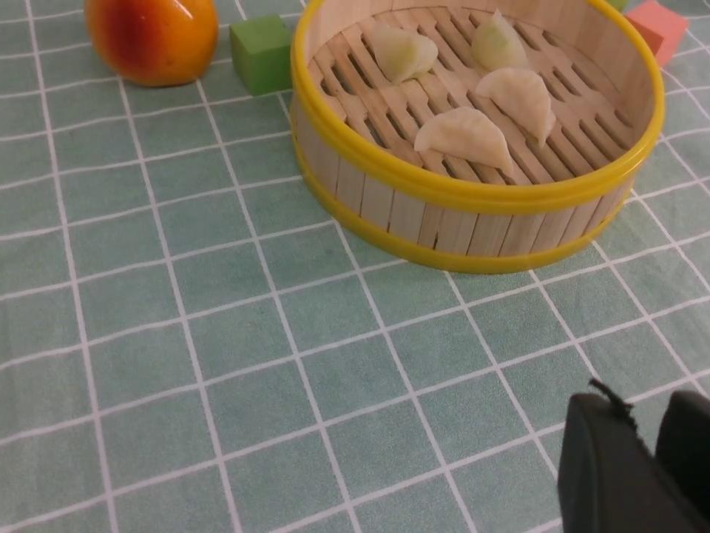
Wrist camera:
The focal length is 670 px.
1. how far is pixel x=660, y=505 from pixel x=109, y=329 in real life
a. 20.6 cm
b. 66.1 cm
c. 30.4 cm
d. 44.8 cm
c
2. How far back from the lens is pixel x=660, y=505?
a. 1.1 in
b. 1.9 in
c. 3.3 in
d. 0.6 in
c
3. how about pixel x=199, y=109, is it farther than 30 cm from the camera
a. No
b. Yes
b
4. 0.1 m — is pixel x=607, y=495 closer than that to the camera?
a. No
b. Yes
b
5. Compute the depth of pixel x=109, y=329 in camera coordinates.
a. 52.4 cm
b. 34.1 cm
b
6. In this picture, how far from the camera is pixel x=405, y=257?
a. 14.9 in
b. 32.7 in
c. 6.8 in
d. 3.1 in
a
